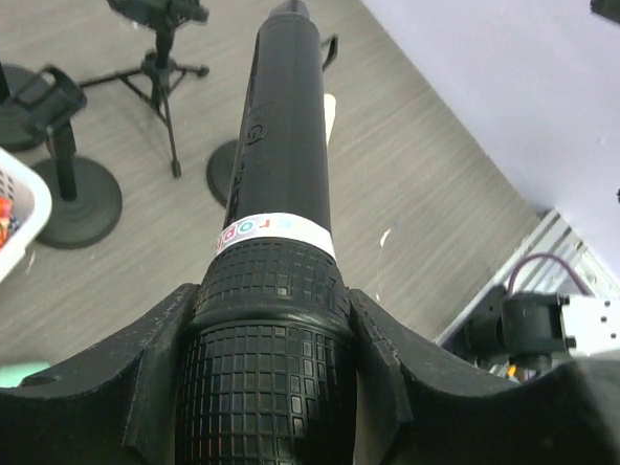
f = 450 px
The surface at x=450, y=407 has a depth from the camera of 5.1 centimetres.
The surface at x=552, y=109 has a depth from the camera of 72.2 centimetres.
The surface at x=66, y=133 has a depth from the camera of 36.1 centimetres.
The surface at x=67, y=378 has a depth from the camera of 6.4 centimetres.
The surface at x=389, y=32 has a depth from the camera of 82.7 centimetres.
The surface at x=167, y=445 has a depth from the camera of 9.2 centimetres.
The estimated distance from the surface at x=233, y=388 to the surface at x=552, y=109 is 77.2 centimetres.
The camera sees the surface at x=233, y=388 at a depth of 9.2 centimetres.
